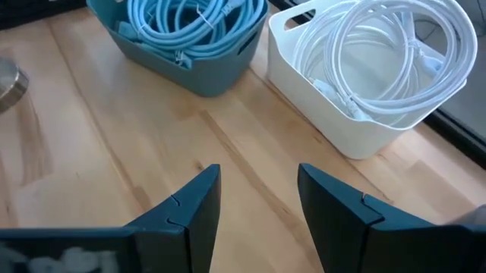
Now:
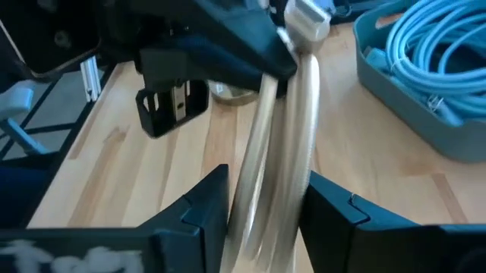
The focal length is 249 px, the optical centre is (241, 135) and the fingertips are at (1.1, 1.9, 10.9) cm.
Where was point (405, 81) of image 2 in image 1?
[153, 44]
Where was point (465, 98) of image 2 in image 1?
[193, 47]
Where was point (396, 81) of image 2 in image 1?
[147, 46]
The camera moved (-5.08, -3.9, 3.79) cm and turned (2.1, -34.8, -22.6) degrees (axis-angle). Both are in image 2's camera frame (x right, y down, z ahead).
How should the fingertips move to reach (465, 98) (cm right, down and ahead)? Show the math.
Match in image 1: (193, 47)
Lens distortion: small
Without the rotation = (193, 47) rotated by (-2.1, 34.8, 22.6) degrees = (389, 67)
Disparity in x = 389 - 465 = -76 px
Pixels from centre = 389 - 241 = 148 px
Depth = (focal length * move right - pixels from centre * move ahead) / disparity = (249 * (-5.08) - 148 * 3.79) / (-76) = (-1264.92 - 560.92) / (-76) = -1825.84 / (-76) = 24.0 cm
Right of the camera ≈ 21.9 cm
Down from the camera ≈ -3.7 cm
From the fingertips = (right, down, depth) - fingertips = (21.9, -3.7, 24.0) - (1.1, 1.9, 10.9) = (20.8, -5.6, 13.1) cm
Would the fingertips close on that exact spot? no
